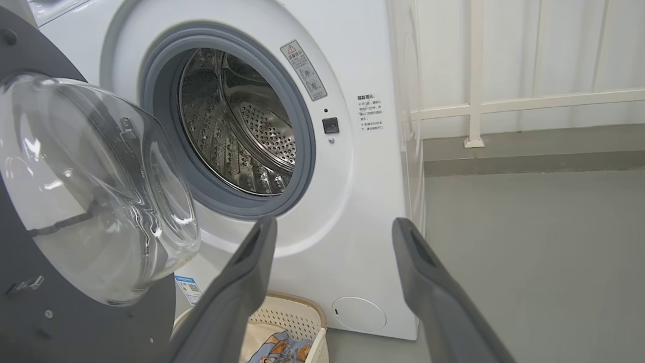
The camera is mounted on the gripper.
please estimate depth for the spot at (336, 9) It's about 32.0 centimeters away.
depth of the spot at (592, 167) It's roughly 95.5 centimeters from the lens.
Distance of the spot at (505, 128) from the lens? Depth: 114.2 centimeters.
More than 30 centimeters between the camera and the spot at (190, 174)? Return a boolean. True
